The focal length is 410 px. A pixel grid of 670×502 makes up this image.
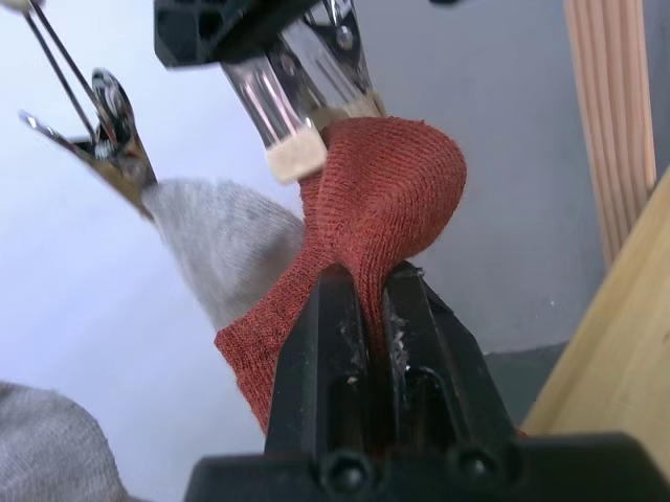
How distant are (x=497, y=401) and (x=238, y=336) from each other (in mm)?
72

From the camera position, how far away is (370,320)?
0.08m

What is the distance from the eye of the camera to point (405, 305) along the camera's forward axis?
7.5 cm

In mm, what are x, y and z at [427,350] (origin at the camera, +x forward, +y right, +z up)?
(66, 15, -16)

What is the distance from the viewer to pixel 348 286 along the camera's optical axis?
0.08 meters

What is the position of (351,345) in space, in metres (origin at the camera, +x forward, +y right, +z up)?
(0.069, 0.002, -0.016)

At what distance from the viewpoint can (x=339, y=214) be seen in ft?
0.34

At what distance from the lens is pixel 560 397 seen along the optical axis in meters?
0.23

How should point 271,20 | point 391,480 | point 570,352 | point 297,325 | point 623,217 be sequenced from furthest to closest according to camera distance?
1. point 623,217
2. point 570,352
3. point 271,20
4. point 297,325
5. point 391,480

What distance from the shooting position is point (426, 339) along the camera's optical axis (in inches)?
2.69

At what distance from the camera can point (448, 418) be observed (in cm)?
5.9

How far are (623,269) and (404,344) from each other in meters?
0.29

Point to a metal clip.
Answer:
(304, 95)

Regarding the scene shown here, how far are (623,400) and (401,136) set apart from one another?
0.676ft

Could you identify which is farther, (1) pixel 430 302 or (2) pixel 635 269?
(2) pixel 635 269

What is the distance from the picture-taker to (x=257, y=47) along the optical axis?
11.4 centimetres

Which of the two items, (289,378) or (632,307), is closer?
(289,378)

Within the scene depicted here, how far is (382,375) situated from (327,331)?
0.01 metres
